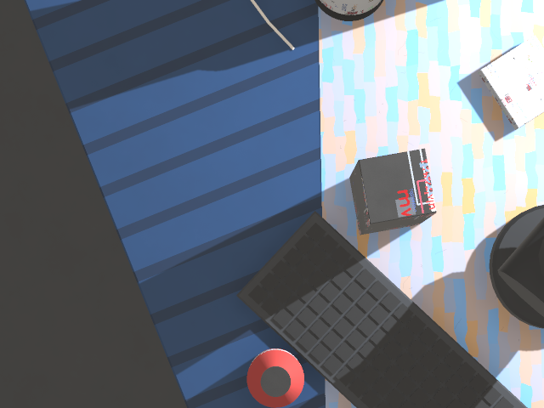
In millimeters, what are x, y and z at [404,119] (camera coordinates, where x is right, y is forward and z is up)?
(150, 1956, 96)

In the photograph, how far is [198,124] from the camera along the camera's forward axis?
195.6 cm

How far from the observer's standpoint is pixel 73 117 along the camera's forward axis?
6.420ft

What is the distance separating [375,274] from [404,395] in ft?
0.453

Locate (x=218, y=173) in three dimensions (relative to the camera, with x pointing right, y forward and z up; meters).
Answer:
(-0.060, 1.952, 0.034)

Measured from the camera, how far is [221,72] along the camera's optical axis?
77.18 inches

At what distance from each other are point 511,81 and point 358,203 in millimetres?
230

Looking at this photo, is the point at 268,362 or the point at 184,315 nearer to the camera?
the point at 268,362

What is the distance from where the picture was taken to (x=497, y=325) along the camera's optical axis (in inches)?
76.34

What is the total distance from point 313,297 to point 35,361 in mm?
749

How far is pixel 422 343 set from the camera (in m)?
1.925

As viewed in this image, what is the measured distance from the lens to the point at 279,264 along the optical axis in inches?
75.90

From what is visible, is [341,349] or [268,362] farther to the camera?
[341,349]

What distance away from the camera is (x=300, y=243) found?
6.331 feet

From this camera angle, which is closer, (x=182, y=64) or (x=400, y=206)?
(x=400, y=206)

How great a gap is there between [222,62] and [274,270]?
0.245m

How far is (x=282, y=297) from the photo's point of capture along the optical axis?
6.317ft

